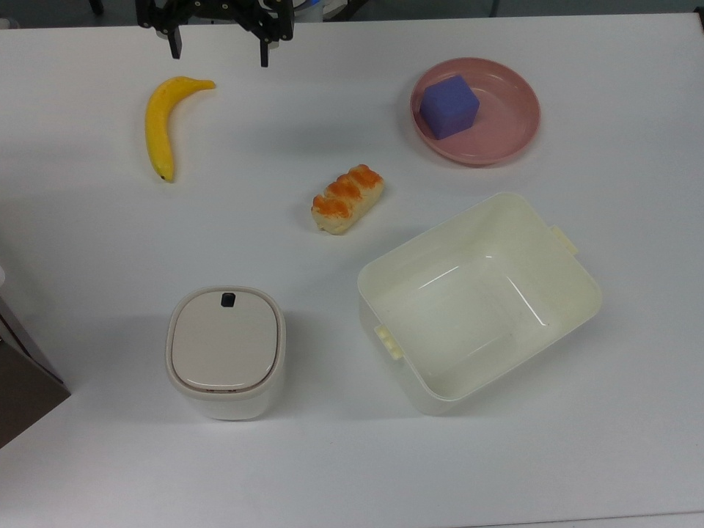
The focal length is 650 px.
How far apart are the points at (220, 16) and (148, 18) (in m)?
0.071
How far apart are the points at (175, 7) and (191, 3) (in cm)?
3.2
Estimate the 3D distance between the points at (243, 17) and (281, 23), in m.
0.038
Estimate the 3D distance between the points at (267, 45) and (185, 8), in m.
0.091
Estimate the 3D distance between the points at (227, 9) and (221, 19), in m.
0.026
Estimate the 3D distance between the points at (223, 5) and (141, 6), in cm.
8.2
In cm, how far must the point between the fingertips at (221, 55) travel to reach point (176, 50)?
4.6
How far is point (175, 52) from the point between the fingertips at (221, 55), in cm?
4.7
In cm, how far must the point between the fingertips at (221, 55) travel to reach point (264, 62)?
4.9
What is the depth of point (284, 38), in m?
0.646
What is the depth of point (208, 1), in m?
0.610
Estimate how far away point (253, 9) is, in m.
0.636
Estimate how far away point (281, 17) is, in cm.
62.1
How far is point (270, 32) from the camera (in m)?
0.648
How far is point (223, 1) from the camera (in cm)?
60.1
